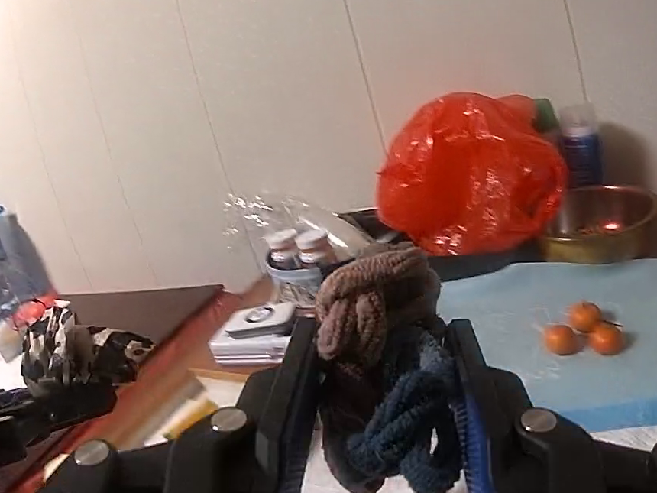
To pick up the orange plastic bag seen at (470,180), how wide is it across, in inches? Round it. 10
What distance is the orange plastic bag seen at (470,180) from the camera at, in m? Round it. 0.65
